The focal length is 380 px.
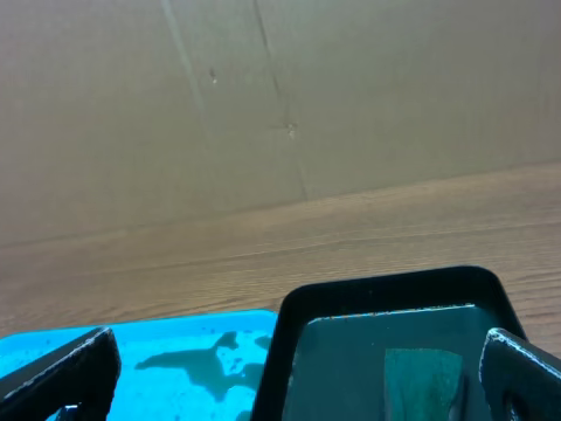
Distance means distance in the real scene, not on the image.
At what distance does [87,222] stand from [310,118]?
1.740ft

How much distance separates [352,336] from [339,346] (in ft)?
0.05

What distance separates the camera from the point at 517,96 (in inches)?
20.50

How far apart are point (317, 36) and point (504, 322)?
44.8 centimetres

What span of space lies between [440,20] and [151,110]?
0.48 m

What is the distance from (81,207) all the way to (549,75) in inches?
33.72

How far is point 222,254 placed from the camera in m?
0.57

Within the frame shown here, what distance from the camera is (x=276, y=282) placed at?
1.526 feet

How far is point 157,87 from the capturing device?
643 mm

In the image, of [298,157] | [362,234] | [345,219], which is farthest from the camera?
[298,157]

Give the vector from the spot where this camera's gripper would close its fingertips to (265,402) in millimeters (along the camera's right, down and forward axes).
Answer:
(-15, 108, 185)

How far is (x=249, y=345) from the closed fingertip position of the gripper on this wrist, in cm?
29.2

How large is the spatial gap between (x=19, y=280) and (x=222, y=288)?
0.46 metres

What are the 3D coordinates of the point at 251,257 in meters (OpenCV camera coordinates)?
(-0.040, 0.067, 0.538)

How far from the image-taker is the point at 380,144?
0.60m

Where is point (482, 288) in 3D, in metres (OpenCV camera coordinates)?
(0.172, 0.066, 0.315)

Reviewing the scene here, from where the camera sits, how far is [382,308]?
1.164 ft

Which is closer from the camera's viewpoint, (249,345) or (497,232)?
(249,345)

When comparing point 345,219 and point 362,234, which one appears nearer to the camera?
point 362,234

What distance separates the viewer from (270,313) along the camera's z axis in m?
0.39

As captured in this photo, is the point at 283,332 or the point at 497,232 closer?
the point at 283,332

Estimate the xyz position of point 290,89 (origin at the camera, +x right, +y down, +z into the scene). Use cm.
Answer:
(1.6, -18.9, 59.2)

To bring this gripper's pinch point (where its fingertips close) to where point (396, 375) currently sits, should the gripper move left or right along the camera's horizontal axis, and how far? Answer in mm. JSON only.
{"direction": "right", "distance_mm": 76}

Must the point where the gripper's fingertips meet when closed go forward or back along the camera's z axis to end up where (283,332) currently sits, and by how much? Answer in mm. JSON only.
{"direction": "forward", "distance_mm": 243}

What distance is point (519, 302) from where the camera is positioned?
1.065ft

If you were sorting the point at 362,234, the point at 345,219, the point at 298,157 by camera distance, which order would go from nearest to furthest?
the point at 362,234 < the point at 345,219 < the point at 298,157

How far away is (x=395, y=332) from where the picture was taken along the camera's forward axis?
12.98 inches
